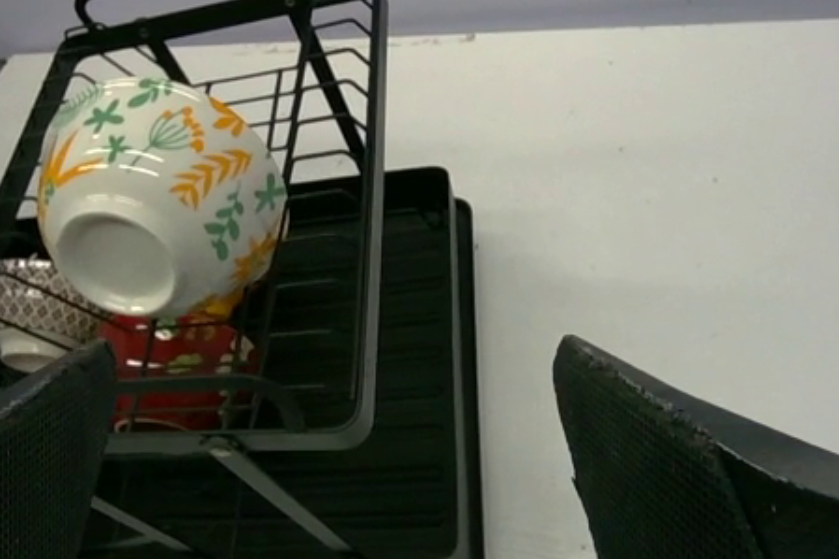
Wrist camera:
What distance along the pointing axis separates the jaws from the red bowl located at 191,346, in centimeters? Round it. 17 centimeters
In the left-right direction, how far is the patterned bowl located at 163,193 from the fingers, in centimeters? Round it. 7 centimeters to the left
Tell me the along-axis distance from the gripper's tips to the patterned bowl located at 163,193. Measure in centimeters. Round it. 12 centimeters
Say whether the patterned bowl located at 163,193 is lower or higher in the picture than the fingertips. higher
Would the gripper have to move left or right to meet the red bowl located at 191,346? left
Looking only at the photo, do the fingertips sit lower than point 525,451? no
